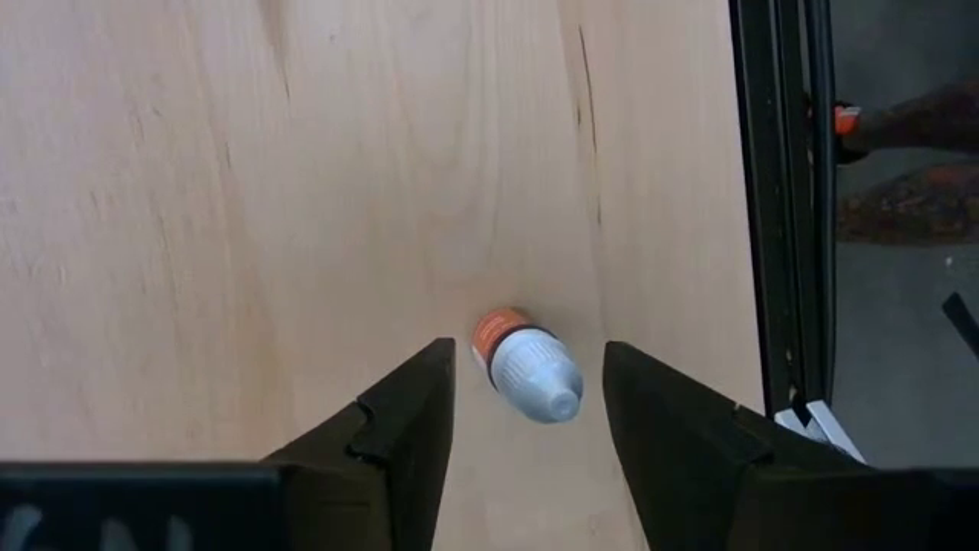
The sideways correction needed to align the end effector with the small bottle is 0.3 cm to the left.
